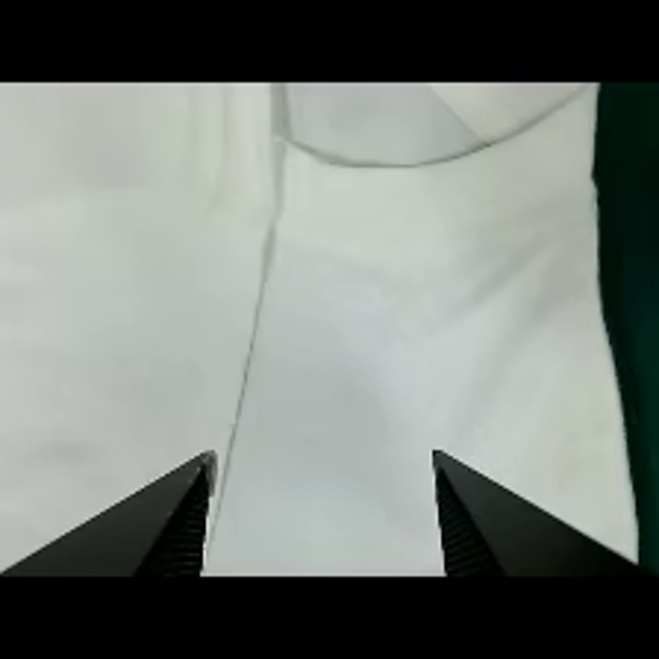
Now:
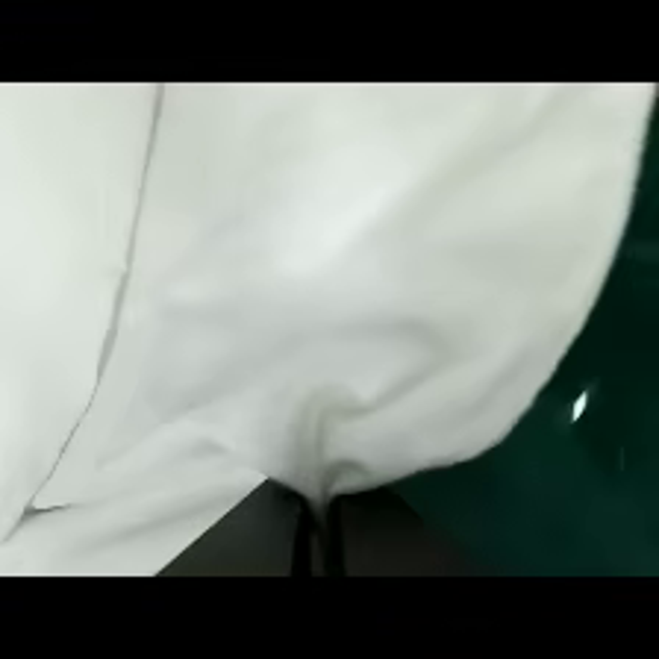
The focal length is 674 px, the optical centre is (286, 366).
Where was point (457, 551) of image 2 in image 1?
on the gripper
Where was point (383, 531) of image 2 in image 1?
on the gripper
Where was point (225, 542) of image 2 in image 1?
on the gripper
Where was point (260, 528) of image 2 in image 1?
on the gripper
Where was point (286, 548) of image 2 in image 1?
on the gripper
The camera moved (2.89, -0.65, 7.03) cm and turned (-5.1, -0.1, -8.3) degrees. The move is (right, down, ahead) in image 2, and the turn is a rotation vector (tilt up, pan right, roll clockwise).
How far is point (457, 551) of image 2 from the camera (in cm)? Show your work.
Match in image 1: it moves with the camera, so can't triangulate
Depth: about 11.5 cm
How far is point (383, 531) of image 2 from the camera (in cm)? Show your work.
Match in image 1: it moves with the camera, so can't triangulate
Depth: about 12.2 cm
